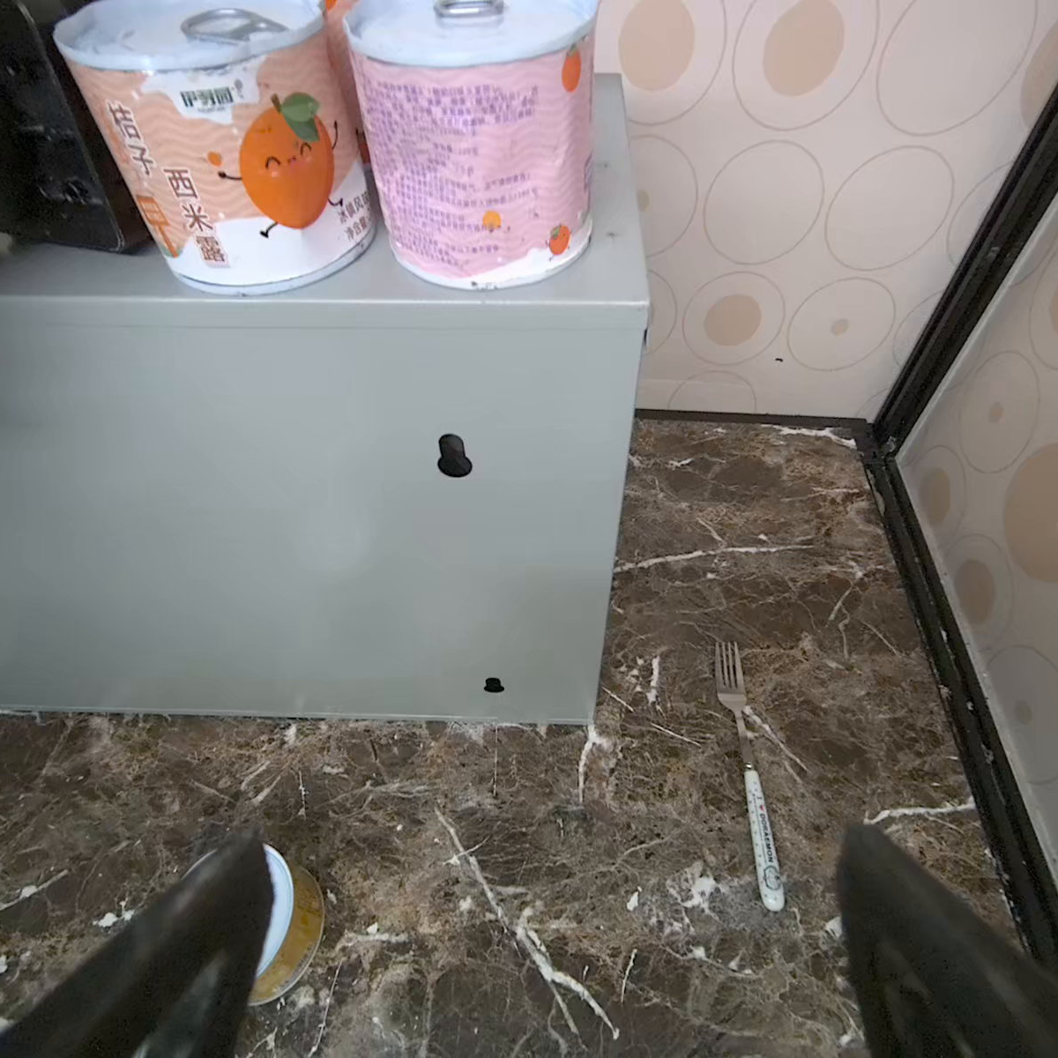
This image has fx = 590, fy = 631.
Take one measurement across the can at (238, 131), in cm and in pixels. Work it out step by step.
True span ≈ 6.7 cm
Opposite edges: (118, 165), (345, 102)
Span in the image = √((345 - 118)² + (165 - 102)²) = 236 px
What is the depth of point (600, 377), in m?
0.218
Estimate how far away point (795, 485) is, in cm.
61.5
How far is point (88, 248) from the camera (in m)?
0.211
